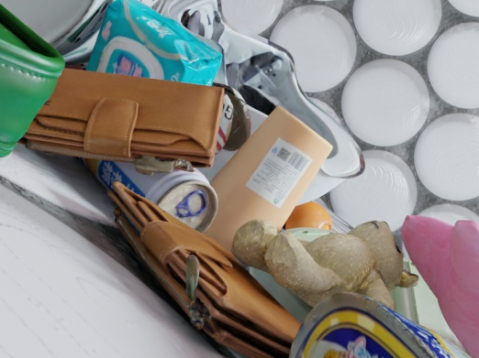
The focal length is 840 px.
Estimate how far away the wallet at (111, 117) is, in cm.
55.5
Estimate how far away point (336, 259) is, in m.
0.515
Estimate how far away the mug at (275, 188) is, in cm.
70.3
